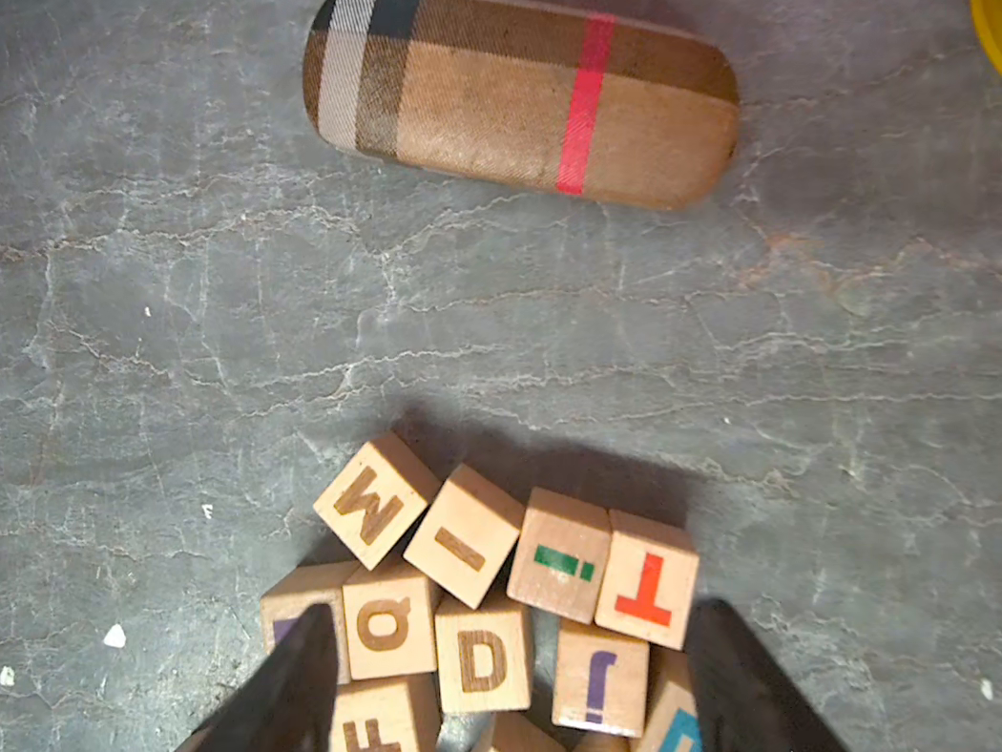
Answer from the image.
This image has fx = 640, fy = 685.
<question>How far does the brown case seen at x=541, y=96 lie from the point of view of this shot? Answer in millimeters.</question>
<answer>223</answer>
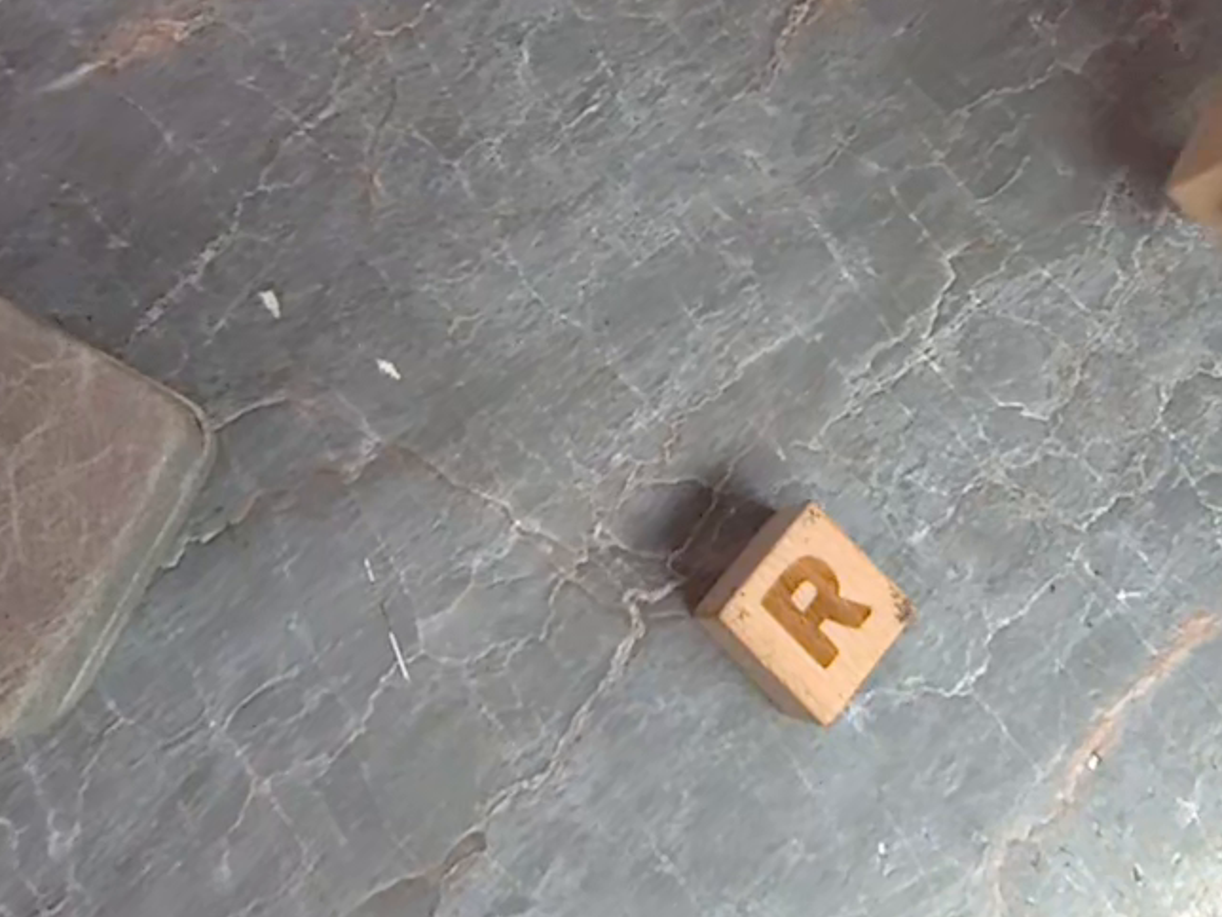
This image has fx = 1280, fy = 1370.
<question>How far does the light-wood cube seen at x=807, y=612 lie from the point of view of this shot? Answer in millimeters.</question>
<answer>258</answer>
